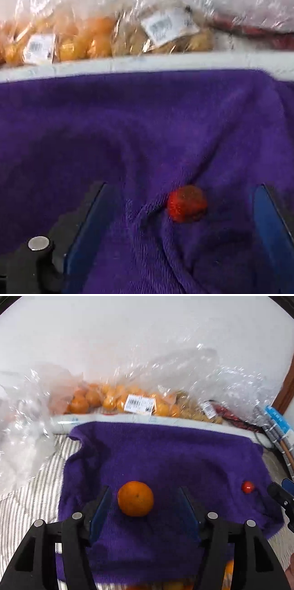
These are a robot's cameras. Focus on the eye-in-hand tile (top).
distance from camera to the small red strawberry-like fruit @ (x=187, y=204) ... 16.4 centimeters
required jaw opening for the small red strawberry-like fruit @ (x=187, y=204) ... 2.5 centimeters
